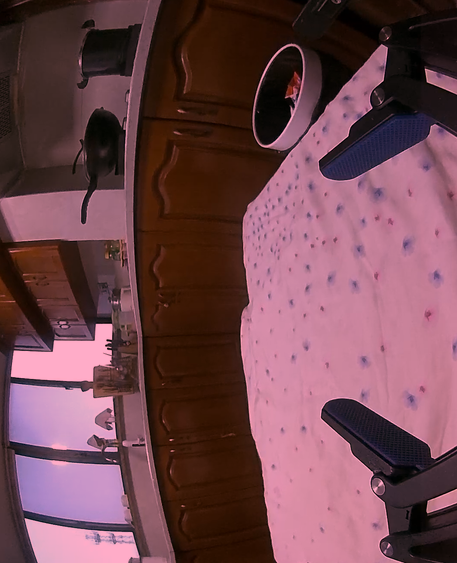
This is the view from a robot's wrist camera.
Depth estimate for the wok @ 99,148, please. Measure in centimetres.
85.9 centimetres.
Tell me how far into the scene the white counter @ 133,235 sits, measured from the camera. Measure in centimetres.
97.9 centimetres.
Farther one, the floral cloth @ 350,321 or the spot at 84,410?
The spot at 84,410.
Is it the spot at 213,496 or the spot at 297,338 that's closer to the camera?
The spot at 297,338.
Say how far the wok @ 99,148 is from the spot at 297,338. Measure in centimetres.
98.6 centimetres.
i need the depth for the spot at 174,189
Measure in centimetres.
86.6 centimetres.
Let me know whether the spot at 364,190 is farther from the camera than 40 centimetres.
No.
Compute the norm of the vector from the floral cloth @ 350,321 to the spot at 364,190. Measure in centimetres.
13.8 centimetres.
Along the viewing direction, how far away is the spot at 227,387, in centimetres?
159.3 centimetres.
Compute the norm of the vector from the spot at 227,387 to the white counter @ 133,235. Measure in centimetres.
110.8 centimetres.
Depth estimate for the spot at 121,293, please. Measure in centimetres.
173.0 centimetres.
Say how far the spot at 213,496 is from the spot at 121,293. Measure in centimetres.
141.9 centimetres.
